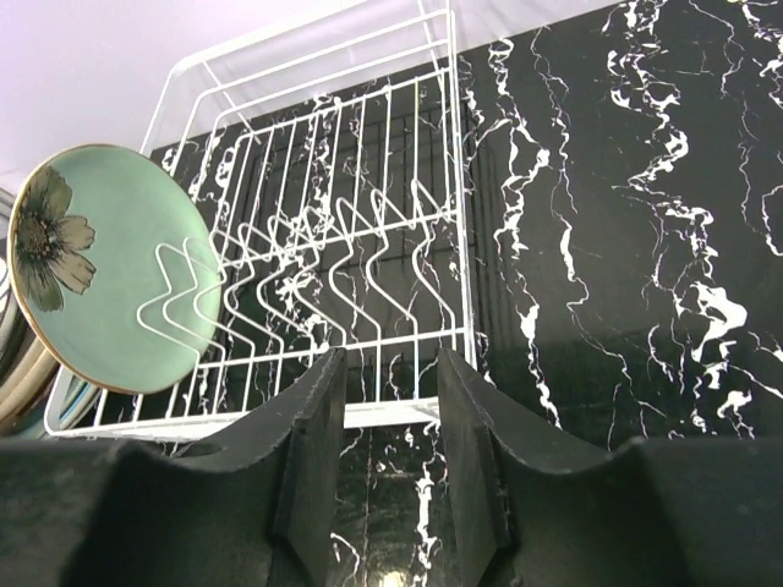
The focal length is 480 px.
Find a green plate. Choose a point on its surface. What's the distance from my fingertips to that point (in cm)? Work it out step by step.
Where the fingertips would meet: pixel (390, 361), depth: about 14.9 cm
Green plate: pixel (93, 214), depth: about 36.4 cm
Ahead = object depth - fingertip depth = 36.4 - 14.9 = 21.5 cm
Right of the fingertips: about -23.1 cm
Down from the fingertips: about -8.4 cm
Straight-line distance = sqrt(ahead^2 + right^2 + down^2) = sqrt(21.5^2 + (-23.1)^2 + (-8.4)^2) = 32.7 cm
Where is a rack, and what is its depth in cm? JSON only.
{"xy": [324, 180], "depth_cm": 51.7}
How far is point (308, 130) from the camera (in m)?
0.569
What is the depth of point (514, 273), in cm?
38.7
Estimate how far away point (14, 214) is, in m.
0.296
